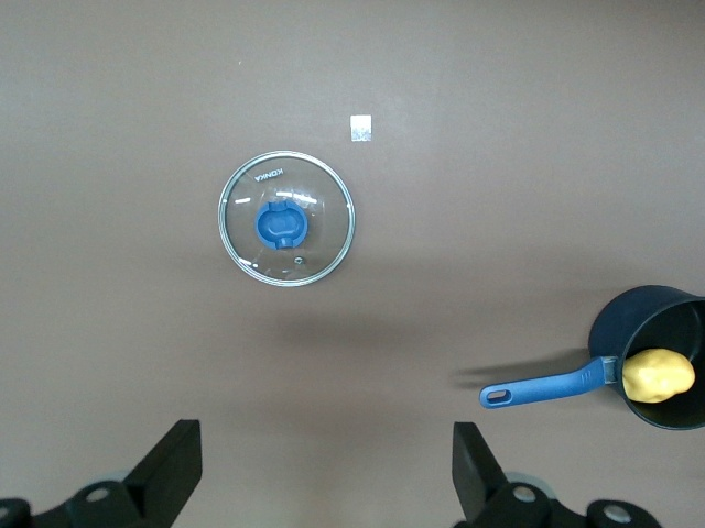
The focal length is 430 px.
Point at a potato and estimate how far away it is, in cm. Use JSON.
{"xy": [658, 373], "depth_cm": 51.4}
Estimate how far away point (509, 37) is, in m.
0.502
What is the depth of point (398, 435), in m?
0.609
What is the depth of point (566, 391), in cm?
49.8
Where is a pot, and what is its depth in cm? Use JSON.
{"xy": [635, 326], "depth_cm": 50.5}
